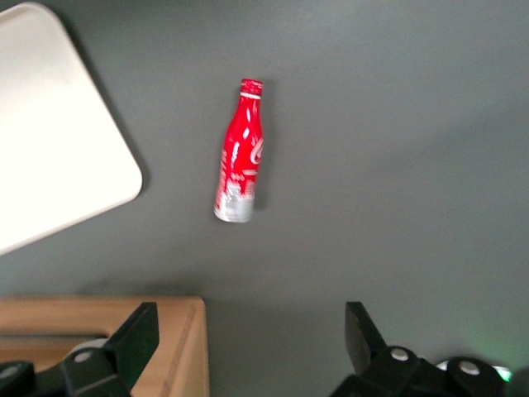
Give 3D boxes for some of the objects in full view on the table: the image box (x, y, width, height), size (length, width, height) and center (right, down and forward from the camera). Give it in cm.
red coca-cola bottle: [214, 79, 49, 143], [18.7, 5.1, 3.9], [-3.0, -6.3, 43.4] cm

